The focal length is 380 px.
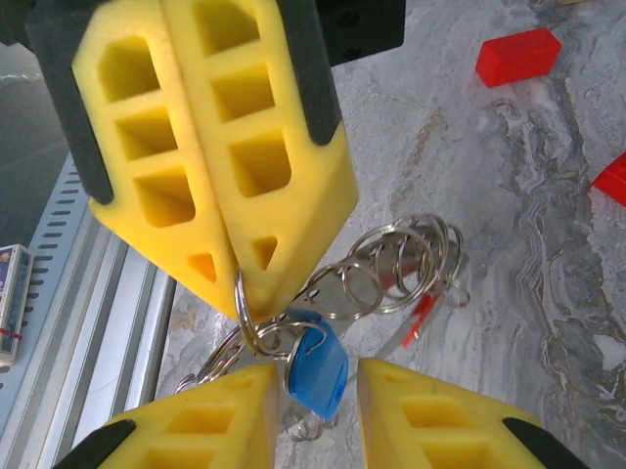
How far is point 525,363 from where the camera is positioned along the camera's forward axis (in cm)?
23.7

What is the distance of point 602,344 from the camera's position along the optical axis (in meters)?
0.238

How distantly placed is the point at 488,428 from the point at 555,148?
0.323 m

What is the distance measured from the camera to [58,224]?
32.7 cm

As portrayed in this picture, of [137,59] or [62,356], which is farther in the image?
[62,356]

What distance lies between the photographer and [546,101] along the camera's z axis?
1.114 ft

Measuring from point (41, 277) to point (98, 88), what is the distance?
299 mm

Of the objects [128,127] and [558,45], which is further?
[558,45]

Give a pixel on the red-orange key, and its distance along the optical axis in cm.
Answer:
[422,318], 25.8 cm

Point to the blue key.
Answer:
[318, 364]

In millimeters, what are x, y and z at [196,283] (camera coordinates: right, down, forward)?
(-23, 9, 74)

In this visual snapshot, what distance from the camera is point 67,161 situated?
361 mm

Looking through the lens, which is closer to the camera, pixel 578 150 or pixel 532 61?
pixel 578 150

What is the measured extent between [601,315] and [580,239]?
5.6 cm

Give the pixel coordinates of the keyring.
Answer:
[240,308]

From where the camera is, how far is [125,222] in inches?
2.88

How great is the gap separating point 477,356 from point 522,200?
129 mm

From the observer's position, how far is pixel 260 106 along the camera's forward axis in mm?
73

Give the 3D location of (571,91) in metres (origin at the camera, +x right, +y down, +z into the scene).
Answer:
(0.233, -0.130, 0.342)

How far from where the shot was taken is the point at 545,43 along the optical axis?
33.1cm
